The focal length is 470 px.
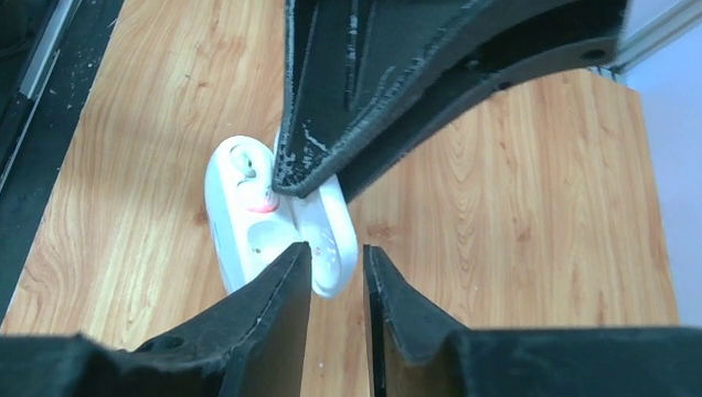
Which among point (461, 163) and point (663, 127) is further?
point (663, 127)

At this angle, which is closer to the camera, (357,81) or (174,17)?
(357,81)

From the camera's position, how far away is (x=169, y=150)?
418 mm

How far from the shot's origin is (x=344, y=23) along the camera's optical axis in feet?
0.507

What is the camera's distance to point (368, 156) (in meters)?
0.171

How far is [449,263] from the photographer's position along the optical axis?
0.490 meters

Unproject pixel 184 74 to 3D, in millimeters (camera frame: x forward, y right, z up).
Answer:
(449, -157, 118)

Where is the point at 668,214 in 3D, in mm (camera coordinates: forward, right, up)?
(641, 437, -22)

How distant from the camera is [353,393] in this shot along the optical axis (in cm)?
40.6

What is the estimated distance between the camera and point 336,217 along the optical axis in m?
0.156

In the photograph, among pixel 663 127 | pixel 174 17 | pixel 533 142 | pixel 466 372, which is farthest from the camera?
pixel 663 127

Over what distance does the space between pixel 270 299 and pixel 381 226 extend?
14.81 inches

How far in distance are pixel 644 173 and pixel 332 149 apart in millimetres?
668

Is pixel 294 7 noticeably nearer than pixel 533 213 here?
Yes

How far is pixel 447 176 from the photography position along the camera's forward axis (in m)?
0.527

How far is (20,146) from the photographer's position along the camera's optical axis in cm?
37.8

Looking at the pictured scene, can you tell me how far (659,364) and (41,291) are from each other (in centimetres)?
40.3

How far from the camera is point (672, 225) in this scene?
633 millimetres

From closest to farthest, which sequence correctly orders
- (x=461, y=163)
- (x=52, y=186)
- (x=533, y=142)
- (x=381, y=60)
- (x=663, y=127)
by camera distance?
(x=381, y=60) → (x=52, y=186) → (x=461, y=163) → (x=533, y=142) → (x=663, y=127)

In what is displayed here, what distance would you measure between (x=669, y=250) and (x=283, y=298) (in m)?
0.689

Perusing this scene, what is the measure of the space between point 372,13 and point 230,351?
118 millimetres

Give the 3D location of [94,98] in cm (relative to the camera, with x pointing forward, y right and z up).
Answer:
(40.9, -22.1, 8.6)

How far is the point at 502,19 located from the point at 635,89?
73.8 centimetres
